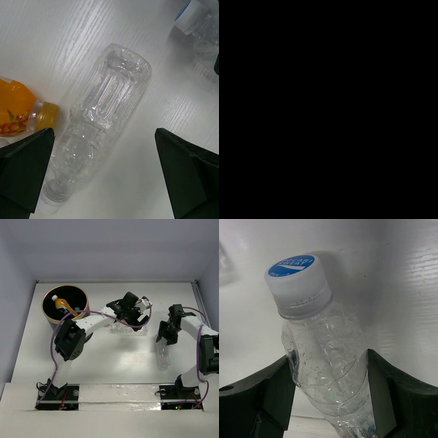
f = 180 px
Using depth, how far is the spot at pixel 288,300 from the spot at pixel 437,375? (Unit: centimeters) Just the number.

17.2

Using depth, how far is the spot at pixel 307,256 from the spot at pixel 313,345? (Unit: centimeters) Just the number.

5.5

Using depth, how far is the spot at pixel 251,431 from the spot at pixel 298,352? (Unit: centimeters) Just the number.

5.7

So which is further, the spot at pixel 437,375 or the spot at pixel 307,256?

spot at pixel 437,375

